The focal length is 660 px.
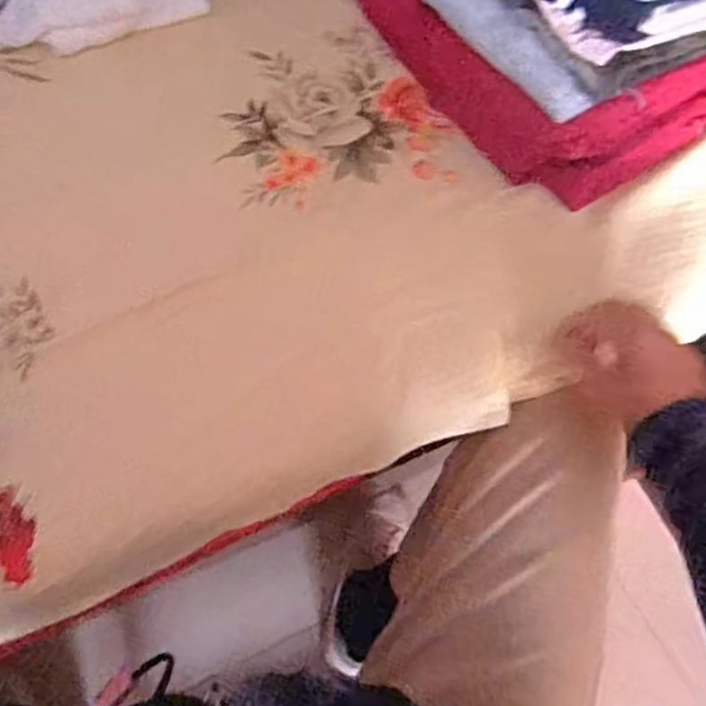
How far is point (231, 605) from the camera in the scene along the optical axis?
91.3 cm

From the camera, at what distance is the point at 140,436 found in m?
0.511

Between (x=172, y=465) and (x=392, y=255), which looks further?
(x=392, y=255)

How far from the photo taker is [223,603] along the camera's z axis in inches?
35.91

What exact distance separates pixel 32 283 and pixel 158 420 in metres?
0.176

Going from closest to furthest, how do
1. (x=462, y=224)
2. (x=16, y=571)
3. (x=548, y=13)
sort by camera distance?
1. (x=16, y=571)
2. (x=548, y=13)
3. (x=462, y=224)

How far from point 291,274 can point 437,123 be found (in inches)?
8.42

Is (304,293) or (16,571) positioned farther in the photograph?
(304,293)

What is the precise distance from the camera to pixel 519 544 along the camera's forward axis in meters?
0.523

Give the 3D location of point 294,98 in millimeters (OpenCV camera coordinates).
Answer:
(-61, -255, 642)

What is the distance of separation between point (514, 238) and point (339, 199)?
0.503 ft

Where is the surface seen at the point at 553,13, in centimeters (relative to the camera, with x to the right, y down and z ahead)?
(14.9, -26.2, 52.3)

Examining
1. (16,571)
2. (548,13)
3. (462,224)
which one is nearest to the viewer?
(16,571)

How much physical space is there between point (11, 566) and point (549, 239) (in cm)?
50.7

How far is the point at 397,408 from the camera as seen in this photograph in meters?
0.548

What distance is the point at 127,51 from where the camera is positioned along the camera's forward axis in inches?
25.75

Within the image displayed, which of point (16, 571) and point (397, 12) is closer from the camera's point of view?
point (16, 571)

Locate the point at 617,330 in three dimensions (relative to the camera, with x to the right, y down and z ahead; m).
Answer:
(0.186, -0.018, 0.516)

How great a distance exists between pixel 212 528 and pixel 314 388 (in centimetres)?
13.7

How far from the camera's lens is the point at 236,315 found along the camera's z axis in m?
0.548

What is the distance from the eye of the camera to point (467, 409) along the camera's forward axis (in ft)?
1.819

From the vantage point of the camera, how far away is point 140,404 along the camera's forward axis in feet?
1.708

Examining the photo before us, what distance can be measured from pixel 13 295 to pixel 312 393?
0.280 m
